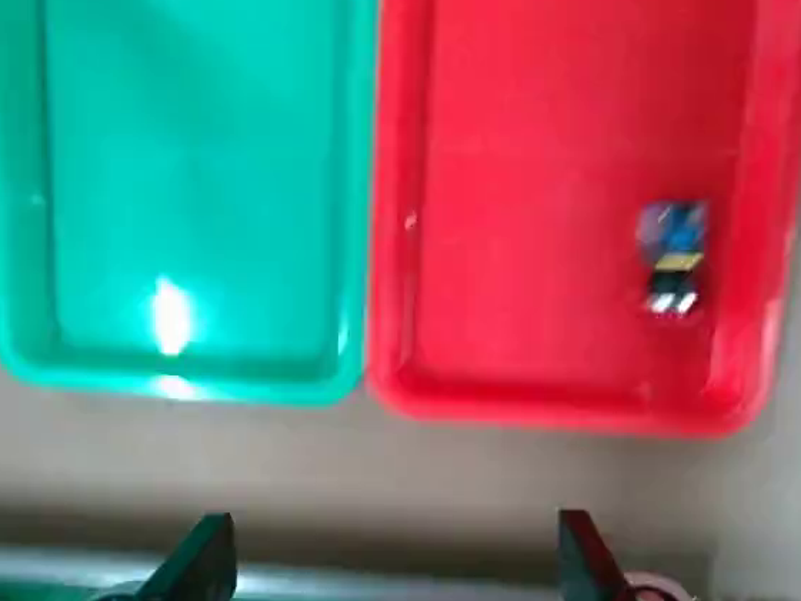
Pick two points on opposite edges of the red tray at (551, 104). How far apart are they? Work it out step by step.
Real size ≈ 26.0 cm
Edges: (377, 190), (795, 208)
Size in the image = √((795 − 377)² + (208 − 190)²) = 418 px
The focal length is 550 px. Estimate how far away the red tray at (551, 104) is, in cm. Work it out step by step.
Distance = focal length × real size ÷ size in the image = 550 × 26.0 ÷ 418 = 34.2 cm
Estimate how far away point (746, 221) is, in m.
0.359
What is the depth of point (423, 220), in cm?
37.9
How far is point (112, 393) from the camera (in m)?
0.411
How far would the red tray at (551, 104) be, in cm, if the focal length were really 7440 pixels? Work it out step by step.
Distance = focal length × real size ÷ size in the image = 7440 × 26.0 ÷ 418 = 462.8 cm
